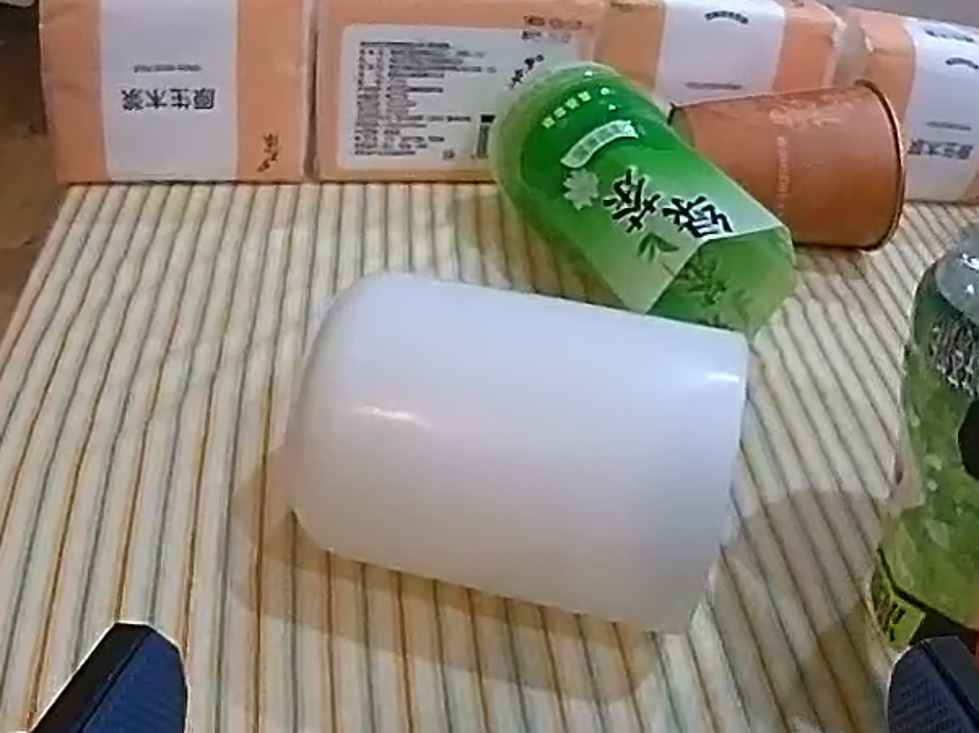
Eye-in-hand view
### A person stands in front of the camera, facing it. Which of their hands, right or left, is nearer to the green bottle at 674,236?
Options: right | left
left

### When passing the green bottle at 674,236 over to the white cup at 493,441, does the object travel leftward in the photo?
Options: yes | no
yes

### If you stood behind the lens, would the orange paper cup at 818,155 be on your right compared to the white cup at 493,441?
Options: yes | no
yes

